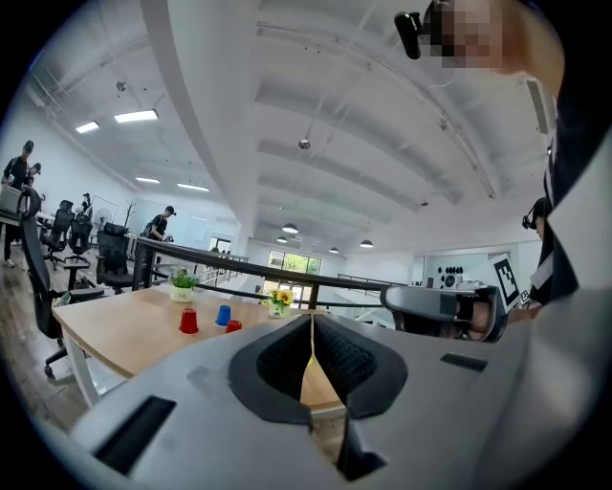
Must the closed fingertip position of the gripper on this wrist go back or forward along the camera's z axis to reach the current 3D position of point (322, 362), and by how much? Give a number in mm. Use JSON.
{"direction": "back", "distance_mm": 22}

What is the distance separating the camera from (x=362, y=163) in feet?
10.402

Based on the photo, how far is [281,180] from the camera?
4.222 meters

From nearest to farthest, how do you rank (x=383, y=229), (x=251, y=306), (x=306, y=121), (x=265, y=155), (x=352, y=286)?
(x=251, y=306), (x=352, y=286), (x=306, y=121), (x=265, y=155), (x=383, y=229)

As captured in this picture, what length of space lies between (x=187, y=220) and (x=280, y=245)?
3720 mm

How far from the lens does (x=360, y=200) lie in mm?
4658

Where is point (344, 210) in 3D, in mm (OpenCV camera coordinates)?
(1323, -1330, 5275)

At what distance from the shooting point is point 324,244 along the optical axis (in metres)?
6.445

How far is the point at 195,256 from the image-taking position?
914mm

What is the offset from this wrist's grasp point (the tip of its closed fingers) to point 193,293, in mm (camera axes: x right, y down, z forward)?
(-760, 259, 656)

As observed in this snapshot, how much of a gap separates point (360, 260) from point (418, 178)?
4094 millimetres

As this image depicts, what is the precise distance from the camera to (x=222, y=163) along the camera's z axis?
1775mm

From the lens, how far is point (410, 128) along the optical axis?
183.9 centimetres

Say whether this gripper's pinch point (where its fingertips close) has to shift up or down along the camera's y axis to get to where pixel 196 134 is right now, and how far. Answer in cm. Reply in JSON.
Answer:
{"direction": "up", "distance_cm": 121.3}

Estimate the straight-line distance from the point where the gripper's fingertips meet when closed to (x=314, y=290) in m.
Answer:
1.132

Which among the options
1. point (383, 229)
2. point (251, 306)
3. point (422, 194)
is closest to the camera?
point (251, 306)

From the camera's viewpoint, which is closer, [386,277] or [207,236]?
[207,236]

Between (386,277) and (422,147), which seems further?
(386,277)

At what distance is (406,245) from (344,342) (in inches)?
240.81

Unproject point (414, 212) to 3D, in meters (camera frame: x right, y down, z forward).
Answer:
(4.017, -1.243, 4.767)

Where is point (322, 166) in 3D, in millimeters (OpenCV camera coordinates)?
(341, -2056, 3462)

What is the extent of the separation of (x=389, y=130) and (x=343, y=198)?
108.77 inches

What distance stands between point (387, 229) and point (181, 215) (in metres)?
8.067

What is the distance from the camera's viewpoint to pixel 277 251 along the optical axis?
19.682 ft

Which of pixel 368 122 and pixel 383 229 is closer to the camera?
pixel 368 122

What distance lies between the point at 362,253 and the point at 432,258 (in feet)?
9.776

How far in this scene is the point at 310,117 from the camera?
2.147m
